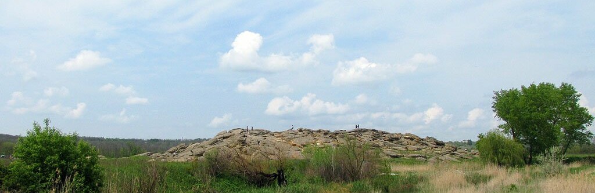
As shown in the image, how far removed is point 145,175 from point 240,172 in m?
9.34

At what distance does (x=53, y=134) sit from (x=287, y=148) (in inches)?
1024

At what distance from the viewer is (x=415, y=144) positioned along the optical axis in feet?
171

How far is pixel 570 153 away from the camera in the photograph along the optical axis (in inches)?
2362

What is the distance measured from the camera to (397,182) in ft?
77.6

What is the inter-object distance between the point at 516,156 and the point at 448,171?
9.72 meters

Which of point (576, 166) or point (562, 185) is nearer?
point (562, 185)

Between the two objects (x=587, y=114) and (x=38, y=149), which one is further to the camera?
(x=587, y=114)

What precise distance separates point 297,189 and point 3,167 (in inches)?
419

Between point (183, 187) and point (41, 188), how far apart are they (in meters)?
7.09

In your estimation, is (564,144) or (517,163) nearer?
(517,163)

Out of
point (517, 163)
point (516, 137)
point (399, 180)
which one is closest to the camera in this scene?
point (399, 180)

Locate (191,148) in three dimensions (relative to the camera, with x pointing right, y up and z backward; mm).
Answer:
(-9387, -4578, -44312)

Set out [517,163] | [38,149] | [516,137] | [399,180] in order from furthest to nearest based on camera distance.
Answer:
[516,137], [517,163], [399,180], [38,149]

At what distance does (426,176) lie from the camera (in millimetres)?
24812

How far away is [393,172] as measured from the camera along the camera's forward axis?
27.8 meters

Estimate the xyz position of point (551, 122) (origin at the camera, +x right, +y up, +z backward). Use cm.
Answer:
(2133, -220, -4209)

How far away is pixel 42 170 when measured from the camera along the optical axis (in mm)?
14586

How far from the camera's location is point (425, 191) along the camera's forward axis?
2041cm

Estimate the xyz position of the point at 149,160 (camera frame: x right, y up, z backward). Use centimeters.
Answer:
(-819, -357, -2773)

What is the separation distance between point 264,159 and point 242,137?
46.4 feet

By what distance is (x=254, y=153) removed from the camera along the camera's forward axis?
28.9m

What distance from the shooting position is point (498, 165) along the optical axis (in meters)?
32.3
